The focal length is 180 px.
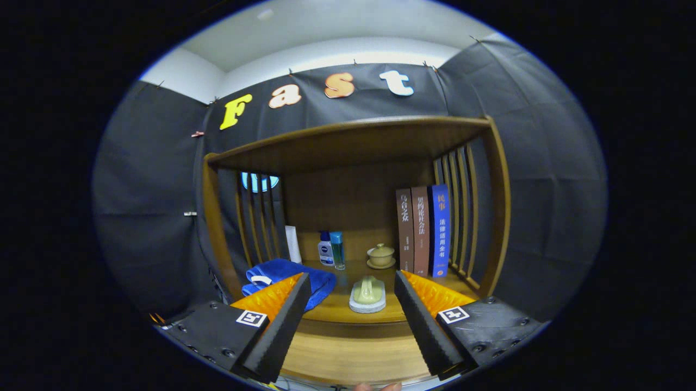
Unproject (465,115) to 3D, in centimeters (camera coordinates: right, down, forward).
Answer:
(71.3, -62.7, 81.3)

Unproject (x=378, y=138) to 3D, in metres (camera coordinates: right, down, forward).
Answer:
(0.049, -0.136, 0.306)

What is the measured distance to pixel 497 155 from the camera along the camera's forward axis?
205 mm

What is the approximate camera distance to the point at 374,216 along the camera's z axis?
59.4 centimetres

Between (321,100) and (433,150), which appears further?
(321,100)

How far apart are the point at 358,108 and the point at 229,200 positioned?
110.1cm

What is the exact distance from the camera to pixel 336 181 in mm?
609

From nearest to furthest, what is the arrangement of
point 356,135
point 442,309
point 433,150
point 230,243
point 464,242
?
point 442,309 < point 356,135 < point 464,242 < point 433,150 < point 230,243

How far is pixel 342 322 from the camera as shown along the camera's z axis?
0.859 feet

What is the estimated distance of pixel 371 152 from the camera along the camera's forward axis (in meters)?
0.414

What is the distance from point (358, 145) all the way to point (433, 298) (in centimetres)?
32.9

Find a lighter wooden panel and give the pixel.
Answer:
[353, 353]

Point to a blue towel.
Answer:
(288, 274)

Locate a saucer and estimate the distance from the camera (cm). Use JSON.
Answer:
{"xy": [381, 256], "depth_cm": 48.7}

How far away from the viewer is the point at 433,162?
53.1 cm

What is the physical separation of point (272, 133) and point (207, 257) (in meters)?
1.166

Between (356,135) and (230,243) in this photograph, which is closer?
(356,135)

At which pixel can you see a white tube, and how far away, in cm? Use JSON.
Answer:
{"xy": [293, 244], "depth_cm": 57.0}

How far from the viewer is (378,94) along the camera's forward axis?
3.241ft

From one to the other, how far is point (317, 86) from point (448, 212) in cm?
126.6

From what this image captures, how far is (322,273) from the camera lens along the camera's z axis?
389 mm
